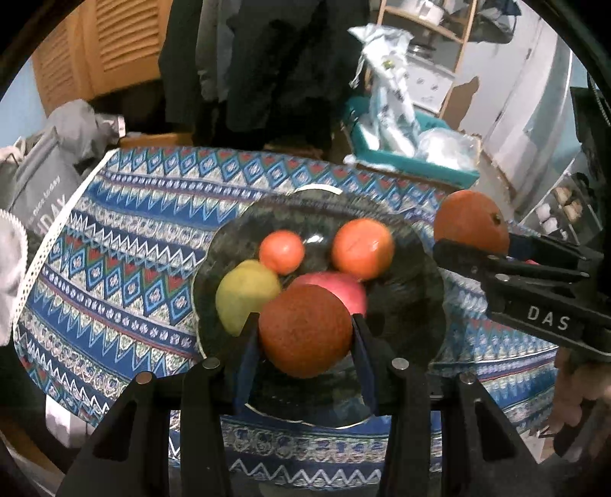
The range from the camera to the small tomato at pixel (x=282, y=251) is 0.234 metres.
The spot at (x=145, y=242) appears at a camera distance of 0.256 metres.
Seen from the camera, the spot at (x=243, y=77) lies at a depth of 0.355 metres.
Along the camera's viewing axis, the orange fruit at pixel (x=362, y=249) is 0.224 metres out.
As the crow flies, the yellow-green pear at pixel (x=244, y=293) to the blue patterned cloth at pixel (x=126, y=245) is 0.206 metres.
Comparing how far the yellow-green pear at pixel (x=244, y=293) and the spot at (x=223, y=370) are from the camera, the nearer is the spot at (x=223, y=370).
